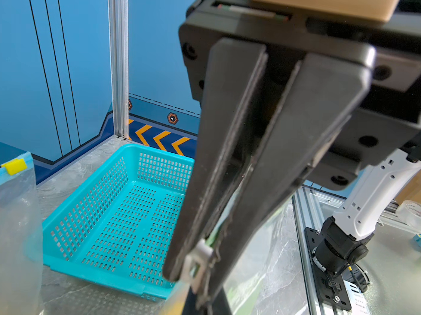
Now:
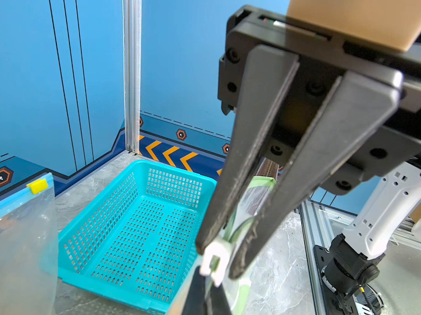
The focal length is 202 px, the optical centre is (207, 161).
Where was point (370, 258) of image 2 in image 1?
[358, 239]
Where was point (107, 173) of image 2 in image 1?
[95, 158]
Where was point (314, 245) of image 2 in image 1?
[305, 228]
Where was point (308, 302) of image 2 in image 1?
[299, 282]
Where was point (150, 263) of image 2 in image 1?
[143, 248]
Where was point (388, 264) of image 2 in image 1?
[374, 244]
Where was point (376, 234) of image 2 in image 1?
[364, 216]
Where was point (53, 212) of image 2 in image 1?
[36, 197]
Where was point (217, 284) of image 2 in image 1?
moved
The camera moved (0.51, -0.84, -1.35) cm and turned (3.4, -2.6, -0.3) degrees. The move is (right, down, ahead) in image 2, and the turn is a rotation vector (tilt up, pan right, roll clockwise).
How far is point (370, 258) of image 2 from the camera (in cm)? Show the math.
Match in image 1: (358, 239)
Lens distortion: small, but non-square pixels can throw off triangulation
Depth ≈ 40.0 cm
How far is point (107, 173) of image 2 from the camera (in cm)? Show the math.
Match in image 1: (95, 158)
Lens distortion: small
Corrected for the turn = (95, 158) rotated by (-3.4, 2.6, 0.3) degrees = (107, 169)
Shift in y = 169 - 173 = -4 px, too small to triangulate
Depth ≈ 69.4 cm
